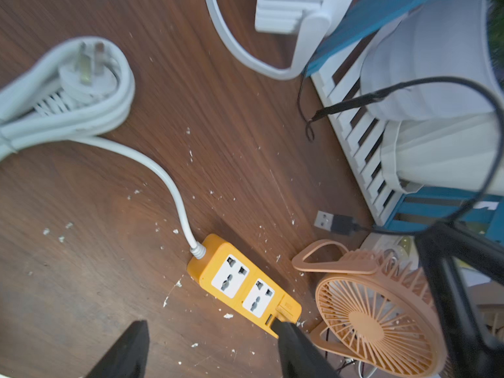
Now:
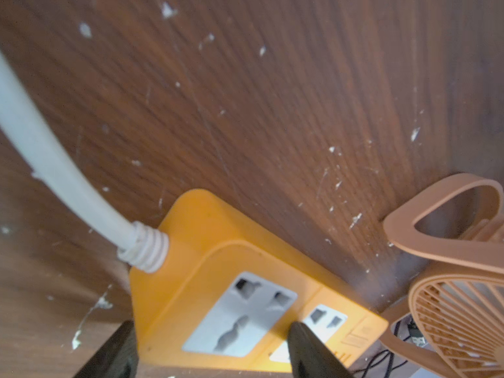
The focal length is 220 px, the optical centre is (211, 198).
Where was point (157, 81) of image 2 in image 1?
[194, 199]
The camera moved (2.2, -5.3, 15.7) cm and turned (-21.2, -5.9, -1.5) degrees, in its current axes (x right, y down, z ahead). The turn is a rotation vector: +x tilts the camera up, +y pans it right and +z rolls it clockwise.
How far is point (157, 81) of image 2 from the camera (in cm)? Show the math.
Match in image 1: (194, 199)
Lens distortion: small, but non-square pixels can throw off triangulation
Depth ~ 6.2 cm
